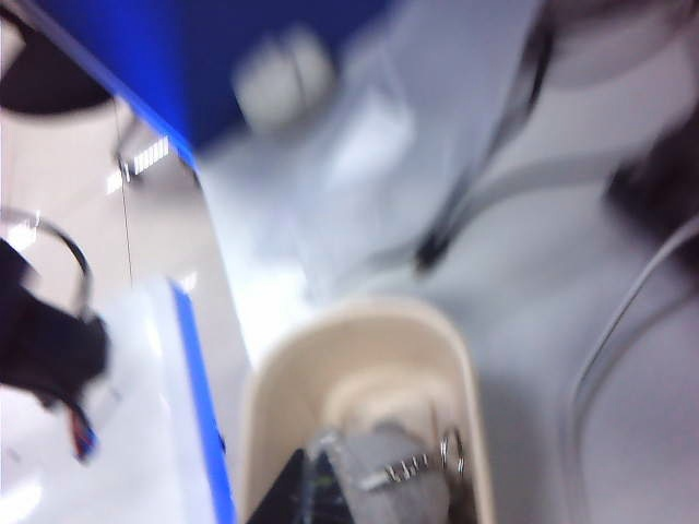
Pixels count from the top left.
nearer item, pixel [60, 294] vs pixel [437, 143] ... pixel [437, 143]
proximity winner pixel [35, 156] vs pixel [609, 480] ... pixel [609, 480]
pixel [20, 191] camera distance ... 87 in
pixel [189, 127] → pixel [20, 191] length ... 89 in
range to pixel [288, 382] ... 10 in
